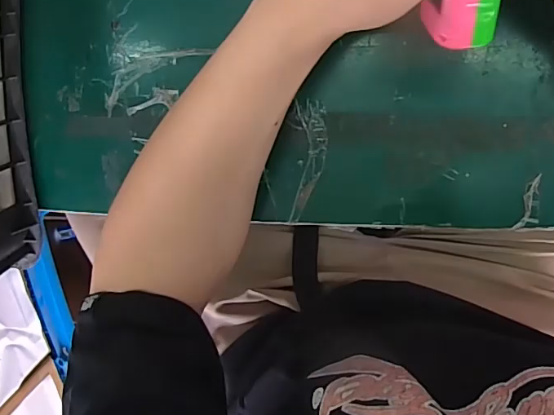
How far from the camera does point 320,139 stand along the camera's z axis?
0.312m

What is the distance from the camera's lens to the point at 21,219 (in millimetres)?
371

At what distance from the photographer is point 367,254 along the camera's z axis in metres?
0.455

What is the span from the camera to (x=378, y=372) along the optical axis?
26.5 centimetres

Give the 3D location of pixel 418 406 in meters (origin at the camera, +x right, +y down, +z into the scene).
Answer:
(0.065, 0.100, 0.228)

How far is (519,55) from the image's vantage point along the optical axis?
10.52 inches

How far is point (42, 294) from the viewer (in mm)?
653

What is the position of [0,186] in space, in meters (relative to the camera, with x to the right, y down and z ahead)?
(-0.219, -0.012, 0.348)

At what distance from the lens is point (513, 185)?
29.2cm

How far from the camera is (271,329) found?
1.467 ft

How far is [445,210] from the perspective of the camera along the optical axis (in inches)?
12.10
